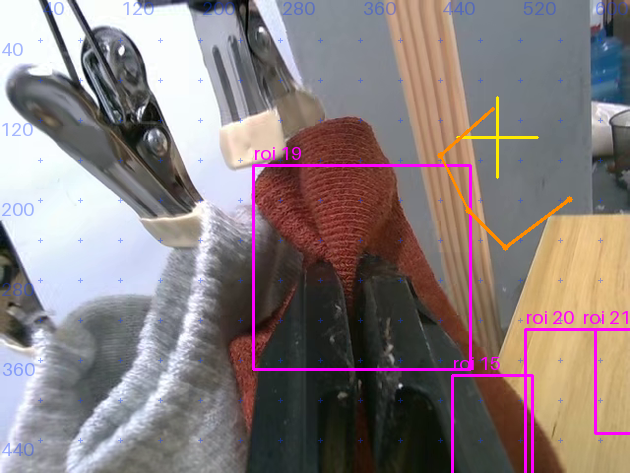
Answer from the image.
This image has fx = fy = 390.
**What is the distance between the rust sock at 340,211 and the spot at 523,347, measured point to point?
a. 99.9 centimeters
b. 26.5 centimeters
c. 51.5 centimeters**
b

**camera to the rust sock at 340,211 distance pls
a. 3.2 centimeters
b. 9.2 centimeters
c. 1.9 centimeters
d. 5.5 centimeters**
b

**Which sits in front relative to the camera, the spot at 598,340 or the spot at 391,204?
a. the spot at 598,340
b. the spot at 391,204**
b

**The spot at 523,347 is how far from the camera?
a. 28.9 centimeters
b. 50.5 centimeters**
a

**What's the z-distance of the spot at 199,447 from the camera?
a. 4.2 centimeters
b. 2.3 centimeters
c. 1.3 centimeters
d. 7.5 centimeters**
d

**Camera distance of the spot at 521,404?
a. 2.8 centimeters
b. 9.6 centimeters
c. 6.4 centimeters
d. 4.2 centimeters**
b

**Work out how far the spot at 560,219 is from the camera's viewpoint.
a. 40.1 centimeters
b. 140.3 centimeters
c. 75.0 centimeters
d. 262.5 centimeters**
a

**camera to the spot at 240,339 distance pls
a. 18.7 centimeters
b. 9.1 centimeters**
b

